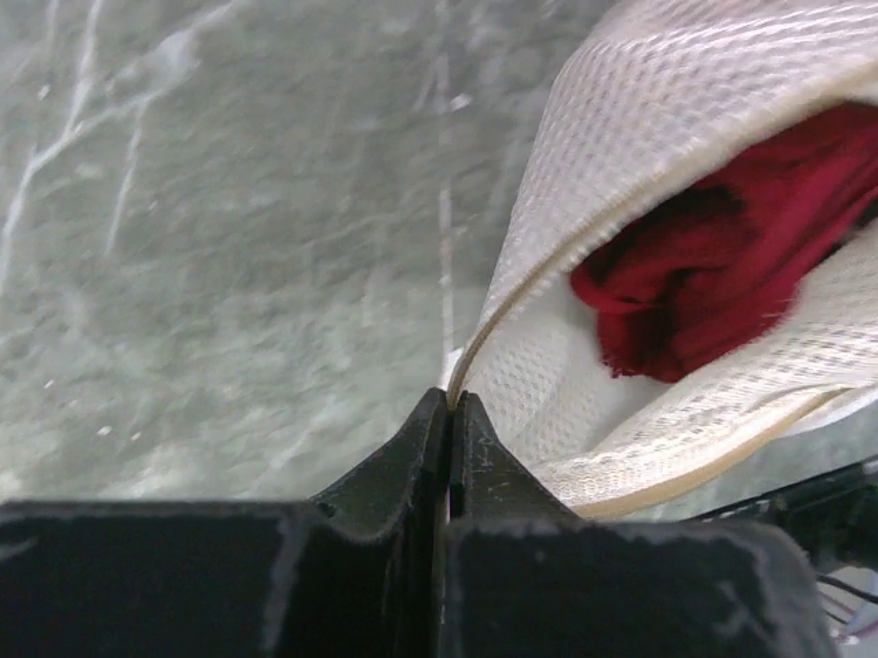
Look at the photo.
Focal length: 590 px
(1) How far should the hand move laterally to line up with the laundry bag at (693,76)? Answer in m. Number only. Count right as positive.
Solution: 0.049
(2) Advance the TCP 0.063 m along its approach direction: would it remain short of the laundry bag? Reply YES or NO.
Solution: NO
